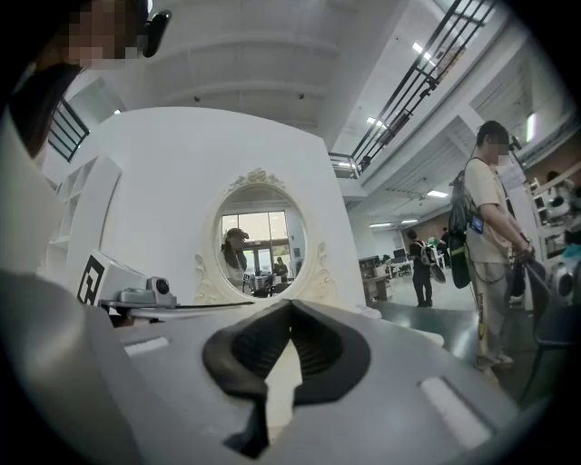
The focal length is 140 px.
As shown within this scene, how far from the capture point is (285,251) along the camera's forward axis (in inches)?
27.48

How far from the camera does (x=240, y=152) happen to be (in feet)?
2.506

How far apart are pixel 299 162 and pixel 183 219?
751 millimetres

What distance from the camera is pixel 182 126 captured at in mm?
735

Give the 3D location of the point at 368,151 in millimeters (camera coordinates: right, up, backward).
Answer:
(1985, 2136, -2981)

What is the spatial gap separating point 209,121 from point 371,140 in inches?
132.69

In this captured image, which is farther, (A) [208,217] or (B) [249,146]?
(B) [249,146]

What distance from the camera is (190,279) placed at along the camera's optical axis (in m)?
0.517

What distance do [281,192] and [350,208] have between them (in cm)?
355.0

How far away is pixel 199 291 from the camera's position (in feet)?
1.681

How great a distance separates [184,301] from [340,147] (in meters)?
5.393

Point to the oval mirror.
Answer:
(261, 241)

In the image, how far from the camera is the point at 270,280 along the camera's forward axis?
636 mm

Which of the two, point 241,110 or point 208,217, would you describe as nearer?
point 208,217

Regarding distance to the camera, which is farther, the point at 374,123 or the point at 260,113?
the point at 260,113

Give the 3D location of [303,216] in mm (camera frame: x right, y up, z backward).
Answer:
(60, 85, -693)

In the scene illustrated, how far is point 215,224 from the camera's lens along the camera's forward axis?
0.622m

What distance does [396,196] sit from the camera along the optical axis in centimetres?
314.2
